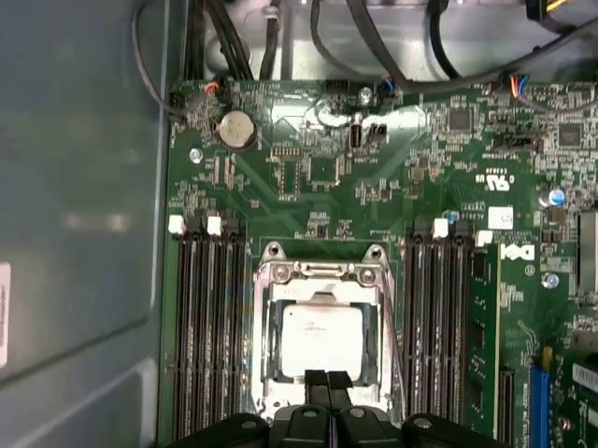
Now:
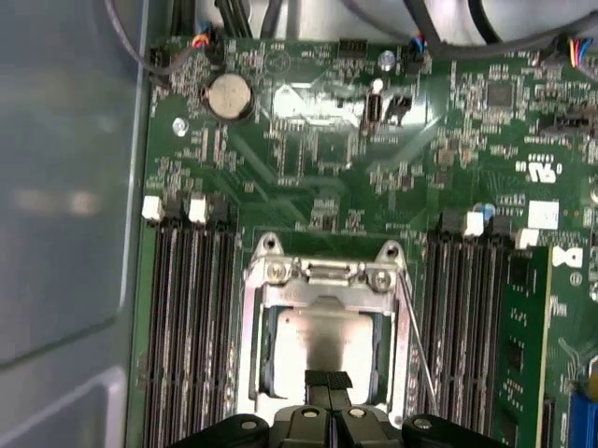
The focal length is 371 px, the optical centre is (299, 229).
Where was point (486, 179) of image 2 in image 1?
[451, 190]
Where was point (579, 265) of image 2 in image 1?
[532, 258]
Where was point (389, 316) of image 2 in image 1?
[375, 306]
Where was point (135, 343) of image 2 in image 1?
[163, 338]
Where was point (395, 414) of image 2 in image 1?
[385, 391]
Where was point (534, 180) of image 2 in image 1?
[492, 189]
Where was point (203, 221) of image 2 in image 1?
[218, 234]
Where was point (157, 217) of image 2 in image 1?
[180, 232]
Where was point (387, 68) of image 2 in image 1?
[366, 101]
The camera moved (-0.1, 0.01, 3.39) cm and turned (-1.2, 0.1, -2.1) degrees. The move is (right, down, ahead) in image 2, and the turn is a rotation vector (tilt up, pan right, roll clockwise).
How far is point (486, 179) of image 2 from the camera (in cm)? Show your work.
In image 1: (451, 190)
Lens distortion: small
Corrected for the turn = (451, 190) rotated by (1.2, -0.1, 2.1) degrees = (452, 188)
Parallax in x = 452 - 486 = -34 px
Pixels from centre = 452 - 299 = 153 px
Depth = (focal length · move right - pixels from centre · move ahead) / parallax = (371 · (-0.1) - 153 · 3.39) / (-34) = (-37.1 - 518.67) / (-34) = -555.77 / (-34) = 16.3 cm
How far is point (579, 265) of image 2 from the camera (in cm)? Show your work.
In image 1: (532, 258)
Lens distortion: small
Corrected for the turn = (532, 258) rotated by (1.2, -0.1, 2.1) degrees = (530, 259)
Parallax in x = 530 - 579 = -49 px
Pixels from centre = 530 - 299 = 231 px
Depth = (focal length · move right - pixels from centre · move ahead) / parallax = (371 · (-0.1) - 231 · 3.39) / (-49) = (-37.1 - 783.09) / (-49) = -820.19 / (-49) = 16.7 cm
